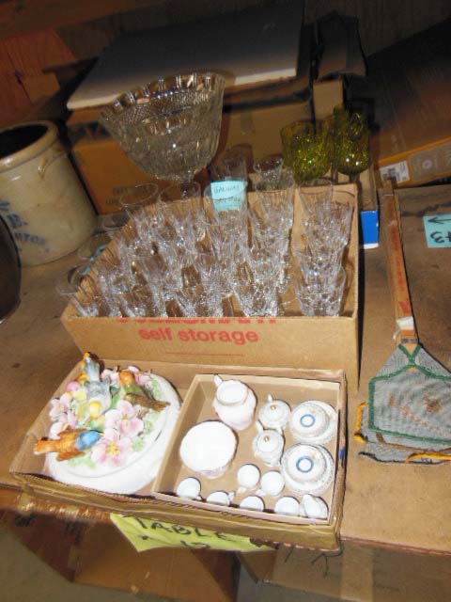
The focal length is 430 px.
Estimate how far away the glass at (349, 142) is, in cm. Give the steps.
Edge pixels: (350, 109), (351, 179)
Physical span ~ 15.5 cm
Span in pixels = sqrt((351 - 350)**2 + (179 - 109)**2) = 70 px
Depth = focal length * physical span / span in pixels = 430 * 15.5 / 70 = 95.2 cm
